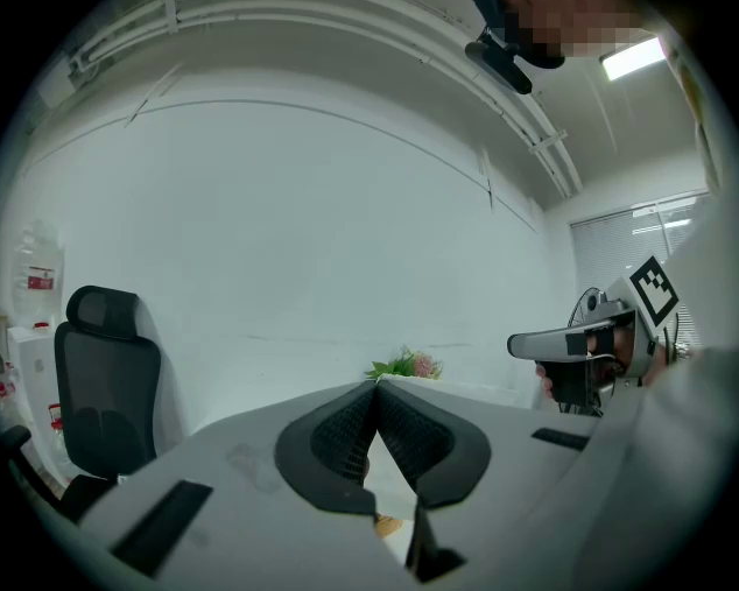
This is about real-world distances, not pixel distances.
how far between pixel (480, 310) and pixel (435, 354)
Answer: It's about 15.7 in.
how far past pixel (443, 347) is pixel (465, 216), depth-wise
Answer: Roughly 4.8 in.
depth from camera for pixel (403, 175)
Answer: About 30.1 in from the camera.
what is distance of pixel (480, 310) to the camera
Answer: Estimated at 35.3 in.
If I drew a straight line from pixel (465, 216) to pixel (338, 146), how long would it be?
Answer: Best guess: 30.7 in.
